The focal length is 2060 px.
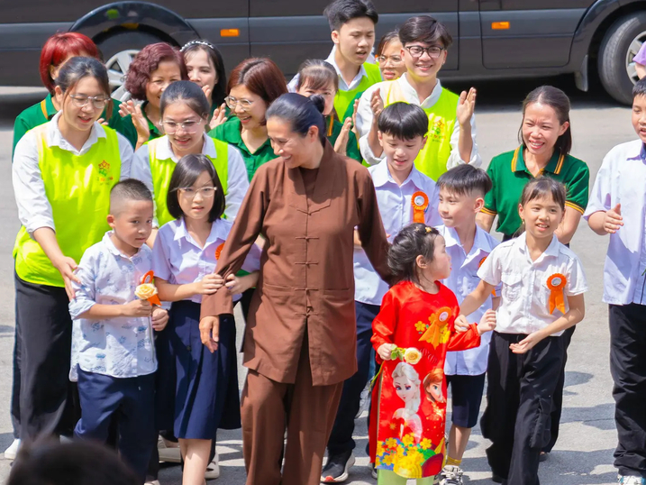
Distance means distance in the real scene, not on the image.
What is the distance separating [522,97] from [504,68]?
255 cm

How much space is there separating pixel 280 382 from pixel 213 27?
47.1ft

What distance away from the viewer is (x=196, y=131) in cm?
825

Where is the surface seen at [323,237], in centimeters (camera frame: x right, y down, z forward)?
(0, -2, 747)

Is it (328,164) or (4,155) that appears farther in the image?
(4,155)

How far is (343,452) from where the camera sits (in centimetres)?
896

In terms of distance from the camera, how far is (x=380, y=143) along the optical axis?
30.6 feet

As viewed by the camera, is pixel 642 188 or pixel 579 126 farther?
pixel 579 126

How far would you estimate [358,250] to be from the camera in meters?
8.84

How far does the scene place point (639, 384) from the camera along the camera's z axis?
8467 millimetres

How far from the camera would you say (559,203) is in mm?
8009

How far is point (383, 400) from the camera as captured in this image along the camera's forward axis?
789 cm

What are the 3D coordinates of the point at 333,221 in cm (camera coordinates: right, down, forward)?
(4, -8, 750)

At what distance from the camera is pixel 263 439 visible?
776cm

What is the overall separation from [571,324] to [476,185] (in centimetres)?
76

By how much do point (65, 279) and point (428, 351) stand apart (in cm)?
140

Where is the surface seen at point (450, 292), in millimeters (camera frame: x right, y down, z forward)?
(488, 192, 7931)

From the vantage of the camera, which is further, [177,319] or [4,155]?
[4,155]

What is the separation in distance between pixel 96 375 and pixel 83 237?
2.08 feet

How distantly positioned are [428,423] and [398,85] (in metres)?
2.38

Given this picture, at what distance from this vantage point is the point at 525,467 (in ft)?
26.0
